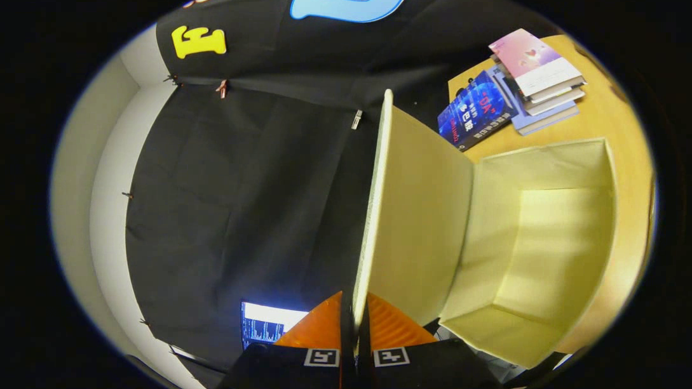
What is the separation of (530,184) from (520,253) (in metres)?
0.145

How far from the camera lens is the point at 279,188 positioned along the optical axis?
0.816m

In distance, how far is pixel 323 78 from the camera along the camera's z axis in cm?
78.9

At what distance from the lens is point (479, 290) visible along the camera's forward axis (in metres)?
0.255

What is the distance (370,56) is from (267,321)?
125.1 cm

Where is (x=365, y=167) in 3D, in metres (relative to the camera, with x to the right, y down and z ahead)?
(0.086, -0.135, 0.907)

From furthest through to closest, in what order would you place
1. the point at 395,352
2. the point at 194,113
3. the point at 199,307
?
the point at 194,113 > the point at 199,307 > the point at 395,352

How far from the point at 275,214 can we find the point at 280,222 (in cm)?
4.3

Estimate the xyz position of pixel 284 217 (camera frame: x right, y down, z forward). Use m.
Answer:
(-0.245, 0.105, 0.807)

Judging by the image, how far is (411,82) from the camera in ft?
2.416

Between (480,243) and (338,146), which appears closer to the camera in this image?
(480,243)

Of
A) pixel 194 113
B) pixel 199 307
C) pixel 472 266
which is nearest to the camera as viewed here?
pixel 472 266

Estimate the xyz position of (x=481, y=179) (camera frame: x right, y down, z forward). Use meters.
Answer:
(0.190, -0.027, 0.249)

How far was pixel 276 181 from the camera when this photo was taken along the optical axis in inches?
32.08

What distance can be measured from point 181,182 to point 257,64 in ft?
2.214

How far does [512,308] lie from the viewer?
0.226m

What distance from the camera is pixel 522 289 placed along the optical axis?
0.229 metres

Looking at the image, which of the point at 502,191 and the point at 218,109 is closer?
the point at 502,191

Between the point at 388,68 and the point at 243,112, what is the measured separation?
0.665 meters

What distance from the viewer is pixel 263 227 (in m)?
0.783

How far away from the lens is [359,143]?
2.999 ft

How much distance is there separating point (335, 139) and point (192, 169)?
66.6cm

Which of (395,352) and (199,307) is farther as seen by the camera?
(199,307)
